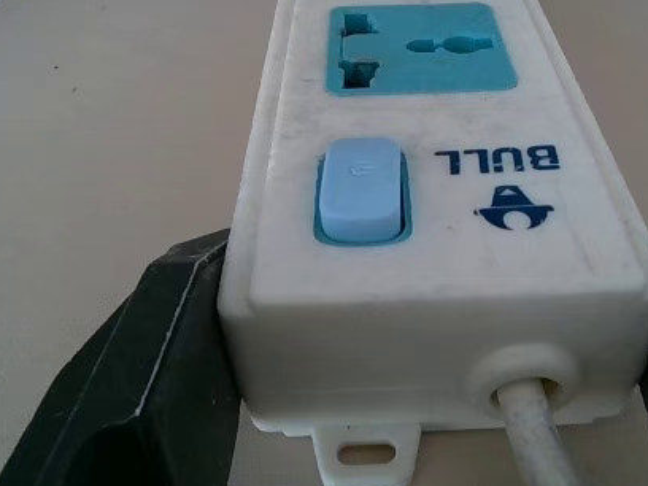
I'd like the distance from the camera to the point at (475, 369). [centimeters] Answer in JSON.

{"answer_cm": 7.8}

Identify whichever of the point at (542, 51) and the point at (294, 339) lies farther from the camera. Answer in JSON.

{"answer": "point at (542, 51)"}

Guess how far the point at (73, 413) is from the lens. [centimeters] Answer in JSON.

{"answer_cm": 6.3}

